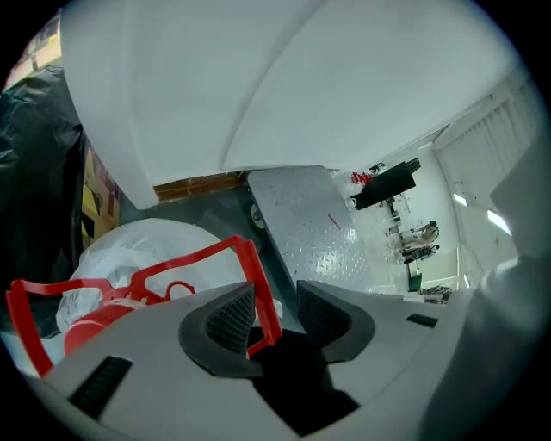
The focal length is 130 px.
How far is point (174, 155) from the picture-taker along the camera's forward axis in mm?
282

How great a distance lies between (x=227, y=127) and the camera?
290 mm

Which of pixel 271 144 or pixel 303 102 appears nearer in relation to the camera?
pixel 303 102

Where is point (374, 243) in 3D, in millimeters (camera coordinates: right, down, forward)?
(2018, 461, 2199)

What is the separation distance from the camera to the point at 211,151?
1.124ft

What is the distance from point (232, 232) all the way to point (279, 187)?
0.285m

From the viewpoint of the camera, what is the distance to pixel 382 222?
2.985m

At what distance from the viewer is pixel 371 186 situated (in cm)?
177.3

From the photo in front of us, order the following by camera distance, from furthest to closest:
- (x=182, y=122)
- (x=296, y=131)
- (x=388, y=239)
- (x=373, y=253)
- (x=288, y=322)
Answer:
(x=388, y=239), (x=373, y=253), (x=288, y=322), (x=296, y=131), (x=182, y=122)

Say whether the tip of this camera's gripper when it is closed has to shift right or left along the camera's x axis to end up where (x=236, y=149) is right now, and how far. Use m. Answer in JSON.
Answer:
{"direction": "left", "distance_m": 0.130}

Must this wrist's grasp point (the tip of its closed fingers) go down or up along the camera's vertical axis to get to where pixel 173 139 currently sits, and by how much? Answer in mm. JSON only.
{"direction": "up", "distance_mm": 250}

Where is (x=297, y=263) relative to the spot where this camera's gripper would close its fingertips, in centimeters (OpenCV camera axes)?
(8.2, 11.2, 37.2)

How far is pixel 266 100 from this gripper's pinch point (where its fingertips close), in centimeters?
37.6

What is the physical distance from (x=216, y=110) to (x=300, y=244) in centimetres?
50.5

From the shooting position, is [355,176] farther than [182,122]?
Yes

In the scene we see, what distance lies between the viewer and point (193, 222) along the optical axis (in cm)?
48.1

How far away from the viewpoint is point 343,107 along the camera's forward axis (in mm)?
341

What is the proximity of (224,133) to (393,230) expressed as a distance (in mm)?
4826

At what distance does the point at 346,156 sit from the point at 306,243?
76.2cm

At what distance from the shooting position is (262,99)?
0.245m

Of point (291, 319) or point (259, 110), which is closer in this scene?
point (259, 110)

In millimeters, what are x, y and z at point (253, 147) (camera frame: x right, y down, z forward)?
(-70, -251, 411)

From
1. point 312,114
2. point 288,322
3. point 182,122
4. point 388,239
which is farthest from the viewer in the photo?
point 388,239

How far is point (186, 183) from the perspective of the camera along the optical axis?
415 millimetres

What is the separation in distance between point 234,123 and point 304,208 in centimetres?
43.2

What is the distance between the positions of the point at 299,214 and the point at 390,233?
4446 millimetres

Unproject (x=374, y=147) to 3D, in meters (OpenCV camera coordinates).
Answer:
(0.840, -0.611, 0.848)
